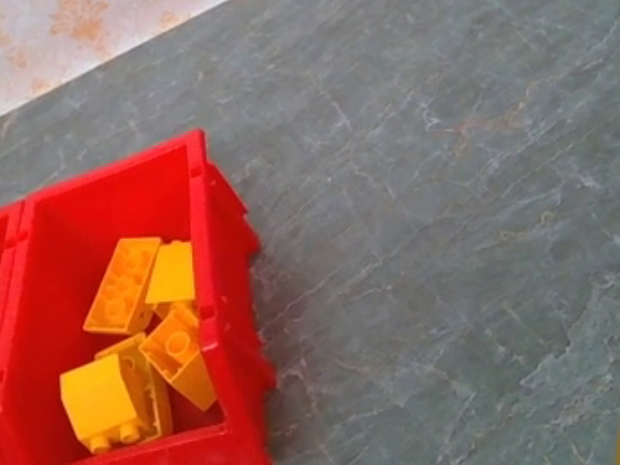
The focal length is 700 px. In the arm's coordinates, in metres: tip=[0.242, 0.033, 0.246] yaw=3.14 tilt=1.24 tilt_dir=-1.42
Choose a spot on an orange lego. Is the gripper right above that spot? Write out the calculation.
Orange lego: pixel (171, 282)
Going straight down, the gripper lands: below the picture
Gap right in the picture ≈ -0.148 m
Gap up in the picture ≈ 0.181 m
Picture right, in the arm's axes = (cos(yaw), sin(yaw)) = (cos(3.14), sin(3.14)) = (-1.000, 0.002)
Picture up, in the arm's axes = (-sin(yaw), cos(yaw)) = (-0.002, -1.000)
Move = gap right × picture right + gap up × picture up = -0.148 × (-1.000, 0.002) + 0.181 × (-0.002, -1.000) = (0.148, -0.181) m
Goal = tip + move = (0.242, 0.033) + (0.148, -0.181) = (0.390, -0.148) m
Distance to move = √(0.148² + (-0.181)²) = 0.234 m
Lined up (within 0.02 m)? 0.234 ≥ 0.02, so no
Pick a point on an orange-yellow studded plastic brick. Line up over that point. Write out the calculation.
Orange-yellow studded plastic brick: pixel (119, 311)
Going straight down, the gripper lands: below the picture
Gap right in the picture ≈ -0.191 m
Gap up in the picture ≈ 0.181 m
Picture right, in the arm's axes = (cos(yaw), sin(yaw)) = (cos(3.14), sin(3.14)) = (-1.000, 0.002)
Picture up, in the arm's axes = (-sin(yaw), cos(yaw)) = (-0.002, -1.000)
Move = gap right × picture right + gap up × picture up = -0.191 × (-1.000, 0.002) + 0.181 × (-0.002, -1.000) = (0.191, -0.181) m
Goal = tip + move = (0.242, 0.033) + (0.191, -0.181) = (0.433, -0.148) m
Distance to move = √(0.191² + (-0.181)²) = 0.263 m
Already lined up (within 0.02 m)? 0.263 ≥ 0.02, so no
